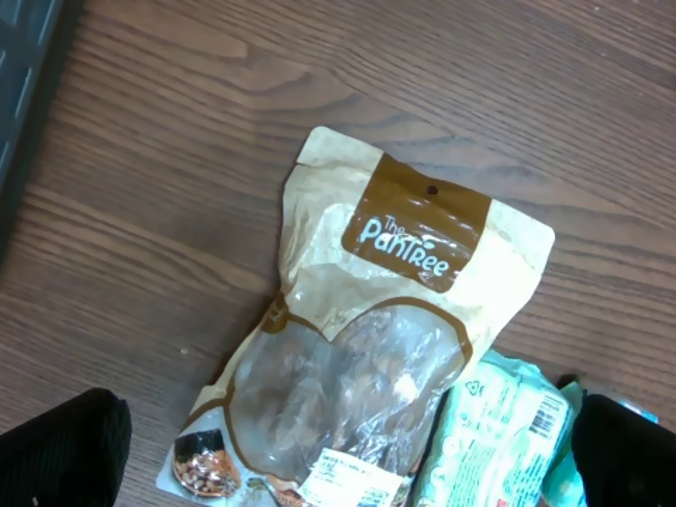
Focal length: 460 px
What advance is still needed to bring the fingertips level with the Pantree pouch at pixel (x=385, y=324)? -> 13.4 centimeters.
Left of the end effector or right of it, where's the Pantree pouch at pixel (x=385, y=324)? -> Right.
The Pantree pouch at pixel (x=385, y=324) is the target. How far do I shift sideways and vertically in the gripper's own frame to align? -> 2.2 centimeters to the right, then 7.0 centimeters down.
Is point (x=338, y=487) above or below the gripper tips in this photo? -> Below.
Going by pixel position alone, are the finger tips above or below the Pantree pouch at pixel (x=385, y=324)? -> Below.
